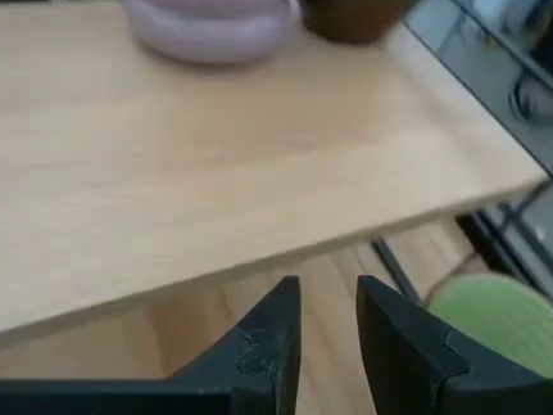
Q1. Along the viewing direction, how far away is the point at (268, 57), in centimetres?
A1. It's 25.2 centimetres away.

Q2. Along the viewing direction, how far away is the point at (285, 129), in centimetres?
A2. It's 21.7 centimetres away.

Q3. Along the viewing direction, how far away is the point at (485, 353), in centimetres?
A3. It's 6.3 centimetres away.

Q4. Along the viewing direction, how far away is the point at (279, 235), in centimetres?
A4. It's 17.4 centimetres away.

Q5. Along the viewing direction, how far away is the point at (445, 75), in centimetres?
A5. It's 27.4 centimetres away.

